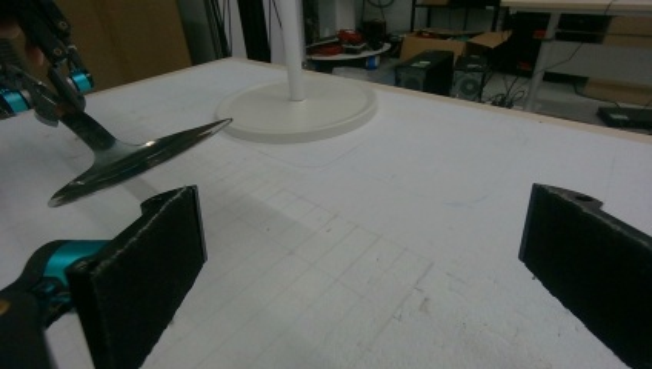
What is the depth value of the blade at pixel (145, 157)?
7.7 in or so.

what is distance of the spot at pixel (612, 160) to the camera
The camera is 11.3 in from the spot at pixel (612, 160).

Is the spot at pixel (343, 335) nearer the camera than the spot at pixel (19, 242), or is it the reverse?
It looks like the spot at pixel (343, 335) is nearer.

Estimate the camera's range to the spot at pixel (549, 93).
It's roughly 84.2 in from the lens.

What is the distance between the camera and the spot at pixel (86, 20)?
The camera is 61.0 in from the spot at pixel (86, 20).

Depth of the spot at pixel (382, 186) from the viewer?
10.9 in from the camera.

